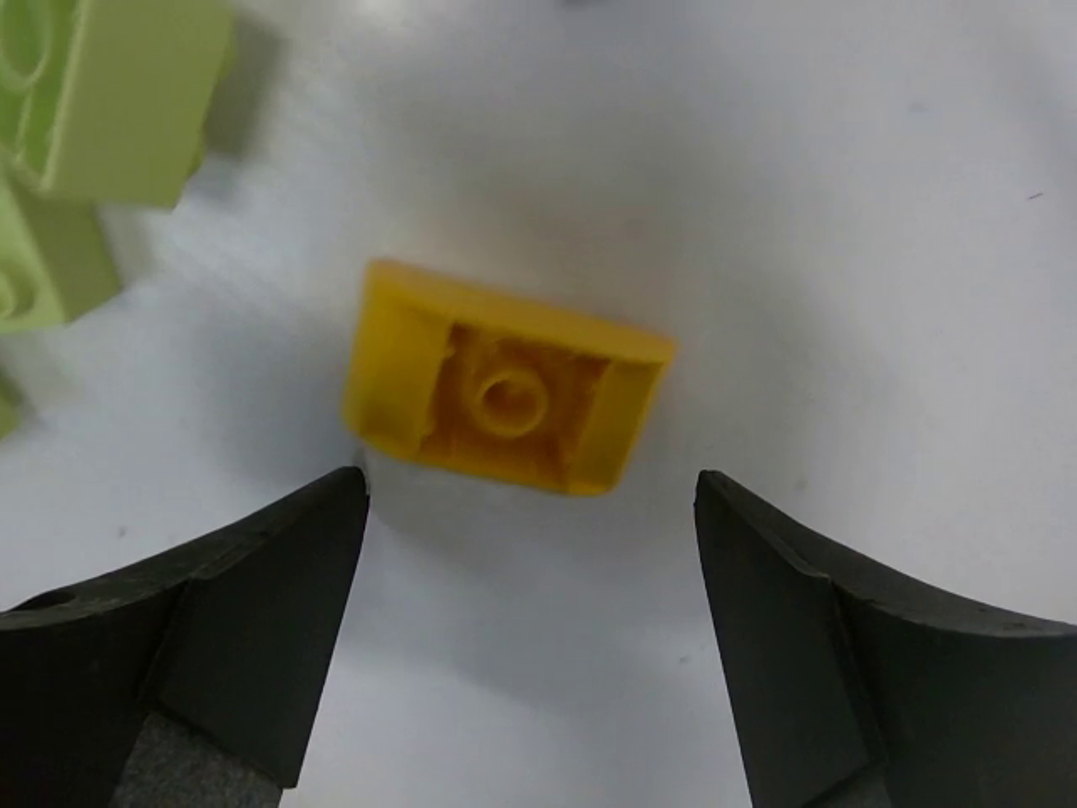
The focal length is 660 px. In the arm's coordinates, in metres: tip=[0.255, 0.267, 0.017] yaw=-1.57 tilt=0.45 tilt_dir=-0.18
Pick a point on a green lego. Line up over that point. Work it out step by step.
Green lego: at (106, 79)
Where the gripper would land: (526, 473)
Gap right in the picture ~ -0.054 m
Gap up in the picture ~ 0.081 m
Picture right, in the arm's axes = (cos(yaw), sin(yaw)) = (cos(-1.57), sin(-1.57)) = (0.001, -1.000)
Picture up, in the arm's axes = (-sin(yaw), cos(yaw)) = (1.000, 0.001)
Move = gap right * picture right + gap up * picture up = -0.054 * (0.001, -1.000) + 0.081 * (1.000, 0.001) = (0.081, 0.054) m
Goal = tip + move = (0.255, 0.267) + (0.081, 0.054) = (0.336, 0.321) m
Length of the move = sqrt(0.081**2 + 0.054**2) = 0.097 m
Lined up before moving (within 0.02 m)? 0.097 >= 0.02, so no
